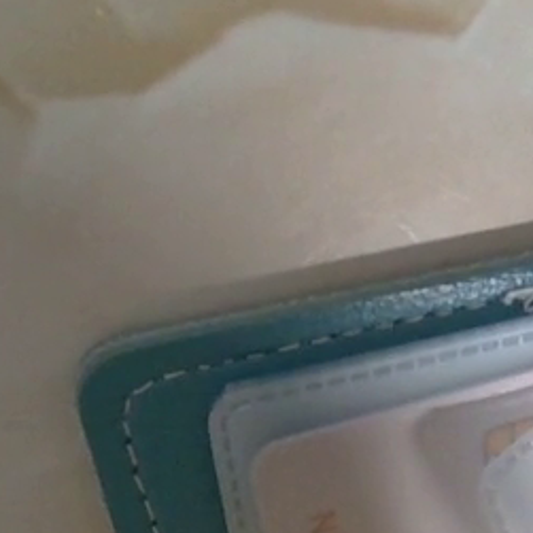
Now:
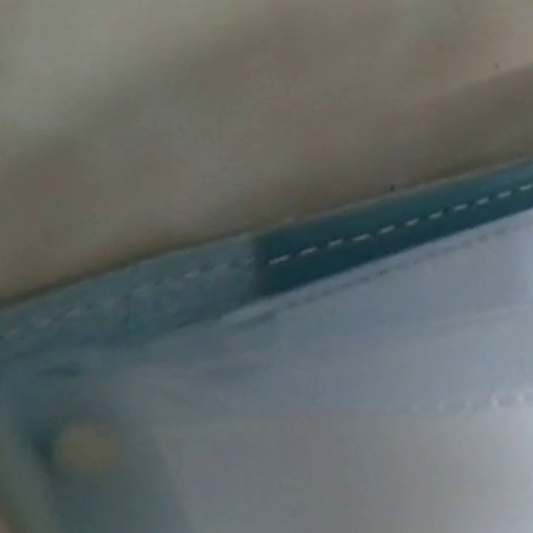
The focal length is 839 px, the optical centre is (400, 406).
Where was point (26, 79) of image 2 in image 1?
out of view
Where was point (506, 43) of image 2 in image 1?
out of view
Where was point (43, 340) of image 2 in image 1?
out of view
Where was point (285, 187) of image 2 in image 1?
out of view
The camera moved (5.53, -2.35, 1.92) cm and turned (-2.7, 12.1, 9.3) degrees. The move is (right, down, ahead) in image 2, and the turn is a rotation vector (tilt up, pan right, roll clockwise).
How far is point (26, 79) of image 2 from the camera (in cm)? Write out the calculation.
Match in image 1: out of view, so can't triangulate
Depth by eye ≈ 7.0 cm
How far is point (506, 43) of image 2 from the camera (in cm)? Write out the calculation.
Match in image 1: out of view, so can't triangulate
Depth by eye ≈ 9.8 cm
